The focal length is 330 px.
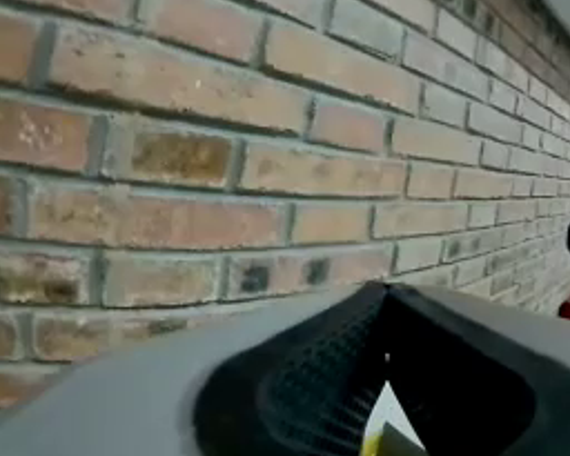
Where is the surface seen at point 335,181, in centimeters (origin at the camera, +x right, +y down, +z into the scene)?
(5.7, -5.3, 39.0)

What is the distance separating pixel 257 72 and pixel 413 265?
37.5 centimetres

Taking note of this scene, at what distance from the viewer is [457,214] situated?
1.767 feet

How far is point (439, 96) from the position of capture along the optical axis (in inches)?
16.95

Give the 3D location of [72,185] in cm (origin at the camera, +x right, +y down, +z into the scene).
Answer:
(-17.4, -2.5, 27.1)

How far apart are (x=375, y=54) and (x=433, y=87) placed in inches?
4.89

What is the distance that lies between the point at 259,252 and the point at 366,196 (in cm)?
15.0

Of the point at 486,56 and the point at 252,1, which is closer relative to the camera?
the point at 252,1

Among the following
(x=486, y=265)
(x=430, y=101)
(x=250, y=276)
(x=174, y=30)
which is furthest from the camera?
(x=486, y=265)

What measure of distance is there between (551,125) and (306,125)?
0.752m

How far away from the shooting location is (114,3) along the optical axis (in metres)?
0.229

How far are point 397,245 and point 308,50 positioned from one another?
0.994ft

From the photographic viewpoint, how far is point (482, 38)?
1.427ft

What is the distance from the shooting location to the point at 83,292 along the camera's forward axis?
305 millimetres

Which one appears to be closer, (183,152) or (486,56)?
(183,152)

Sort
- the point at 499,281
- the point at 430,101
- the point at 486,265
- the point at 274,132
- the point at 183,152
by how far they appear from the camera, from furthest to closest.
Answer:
1. the point at 499,281
2. the point at 486,265
3. the point at 430,101
4. the point at 274,132
5. the point at 183,152

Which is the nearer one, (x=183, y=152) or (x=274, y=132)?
(x=183, y=152)

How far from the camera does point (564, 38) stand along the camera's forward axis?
59.7cm

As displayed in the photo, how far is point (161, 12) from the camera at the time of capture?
246 millimetres

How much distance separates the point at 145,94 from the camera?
10.59 inches

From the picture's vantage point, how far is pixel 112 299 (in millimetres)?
319

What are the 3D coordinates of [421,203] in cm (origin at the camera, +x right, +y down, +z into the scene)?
(20.1, -3.0, 48.0)

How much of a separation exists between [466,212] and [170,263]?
1.579ft
